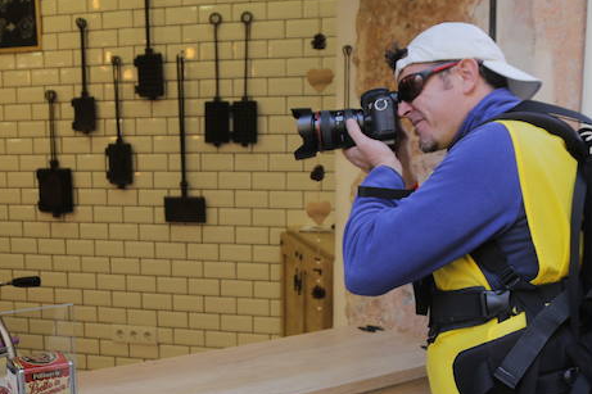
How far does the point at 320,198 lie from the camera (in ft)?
14.0

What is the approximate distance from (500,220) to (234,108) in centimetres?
287

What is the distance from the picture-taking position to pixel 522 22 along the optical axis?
2.24 m

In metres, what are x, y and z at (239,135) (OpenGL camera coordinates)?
(-0.31, 0.33, -4.28)

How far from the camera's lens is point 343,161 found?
2562mm

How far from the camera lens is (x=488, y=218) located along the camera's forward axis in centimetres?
155

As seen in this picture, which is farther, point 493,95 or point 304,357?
point 304,357

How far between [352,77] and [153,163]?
215cm

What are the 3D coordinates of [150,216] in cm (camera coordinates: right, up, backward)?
(-84, -11, -450)

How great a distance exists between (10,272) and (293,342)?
9.81ft

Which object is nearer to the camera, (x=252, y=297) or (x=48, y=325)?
(x=48, y=325)

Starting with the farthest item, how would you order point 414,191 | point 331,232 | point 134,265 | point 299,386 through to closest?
point 134,265 → point 331,232 → point 299,386 → point 414,191

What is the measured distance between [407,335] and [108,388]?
957 millimetres

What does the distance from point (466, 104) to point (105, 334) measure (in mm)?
3422

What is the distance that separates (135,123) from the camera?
4.46 metres

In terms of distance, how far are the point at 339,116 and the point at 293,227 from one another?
2472 millimetres

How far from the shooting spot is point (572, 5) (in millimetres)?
2337

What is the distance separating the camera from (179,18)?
14.3 ft

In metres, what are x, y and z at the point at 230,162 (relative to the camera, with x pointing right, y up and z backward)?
(-0.36, 0.19, -4.36)

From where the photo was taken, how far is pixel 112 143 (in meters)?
4.50

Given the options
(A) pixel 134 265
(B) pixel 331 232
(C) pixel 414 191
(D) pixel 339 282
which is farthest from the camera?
(A) pixel 134 265

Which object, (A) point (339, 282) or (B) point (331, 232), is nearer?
(A) point (339, 282)

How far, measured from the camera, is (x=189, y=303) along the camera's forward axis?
14.7 ft
